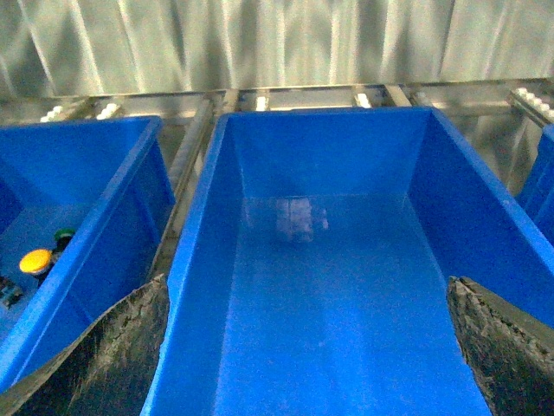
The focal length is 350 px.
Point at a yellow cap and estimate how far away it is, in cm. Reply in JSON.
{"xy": [33, 263], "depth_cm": 48.2}
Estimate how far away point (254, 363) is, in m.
0.414
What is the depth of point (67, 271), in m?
0.323
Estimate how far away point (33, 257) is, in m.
0.492
